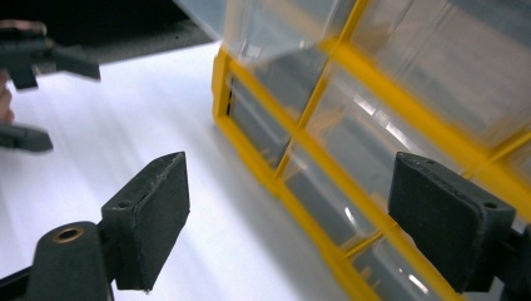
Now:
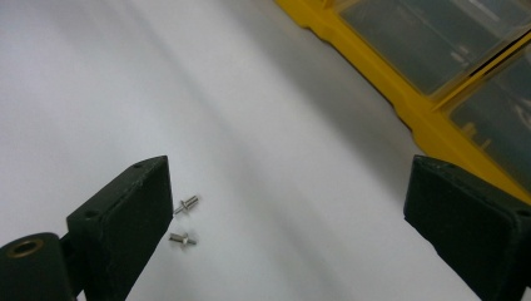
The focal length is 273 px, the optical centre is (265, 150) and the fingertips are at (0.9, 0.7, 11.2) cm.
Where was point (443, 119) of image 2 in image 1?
[350, 265]
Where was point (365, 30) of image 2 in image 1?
[299, 196]
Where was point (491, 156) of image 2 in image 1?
[379, 294]
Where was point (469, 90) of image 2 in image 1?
[360, 251]
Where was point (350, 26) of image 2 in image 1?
[290, 192]
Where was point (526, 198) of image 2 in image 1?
out of view
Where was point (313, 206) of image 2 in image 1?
out of view
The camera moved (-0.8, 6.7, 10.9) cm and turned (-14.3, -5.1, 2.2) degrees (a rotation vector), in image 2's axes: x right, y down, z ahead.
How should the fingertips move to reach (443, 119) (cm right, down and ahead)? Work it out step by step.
Match in image 1: (350, 265)
Lens distortion: small
Without the rotation = (350, 265) rotated by (14.3, 5.1, -2.2) degrees = (374, 190)
Shift in y = 190 - 119 = 71 px
Pixels from centre = 190 - 150 = 40 px
Depth = (focal length · move down - pixels from centre · move ahead) / shift = (273 · 6.7 - 40 · 10.9) / 71 = (1829.1 - 436) / 71 = 1393.1 / 71 = 19.6 cm
Right of the camera ≈ 13.0 cm
Down from the camera ≈ -2.2 cm
From the fingertips = (right, down, depth) - fingertips = (13.0, -2.2, 19.6) - (0.9, 0.7, 11.2) = (12.1, -2.9, 8.4) cm
Between the fingers? no
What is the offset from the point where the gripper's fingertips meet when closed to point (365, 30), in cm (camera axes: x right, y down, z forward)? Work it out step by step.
Match in image 1: (299, 196)
Lens distortion: small
Without the rotation = (299, 196) rotated by (14.3, 5.1, -2.2) degrees = (324, 126)
Shift in y = 126 - 30 = 96 px
Pixels from centre = 126 - 150 = -24 px
Depth = (focal length · move down - pixels from centre · move ahead) / shift = (273 · 6.7 - (-24) · 10.9) / 96 = (1829.1 - (-261.6)) / 96 = 2090.7 / 96 = 21.8 cm
Right of the camera = (x - centre x) · depth / focal length = (365 - 265) · 21.8 / 273 = 8.0 cm
Down from the camera = (y - centre y) · depth / focal length = (30 - 150) · 21.8 / 273 = -9.6 cm
From the fingertips = (right, down, depth) - fingertips = (8.0, -9.6, 21.8) - (0.9, 0.7, 11.2) = (7.1, -10.3, 10.6) cm
Between the fingers? no
